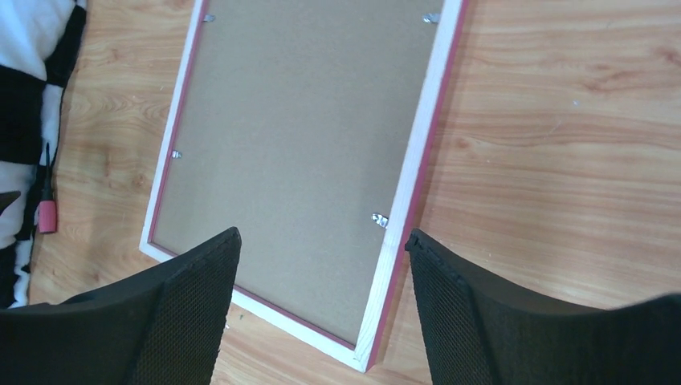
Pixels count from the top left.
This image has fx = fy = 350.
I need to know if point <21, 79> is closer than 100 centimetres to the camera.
Yes.

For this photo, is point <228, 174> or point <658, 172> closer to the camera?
point <658, 172>

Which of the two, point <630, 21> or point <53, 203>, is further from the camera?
point <53, 203>

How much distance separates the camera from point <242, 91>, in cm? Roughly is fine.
39

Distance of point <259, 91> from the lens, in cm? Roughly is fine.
38

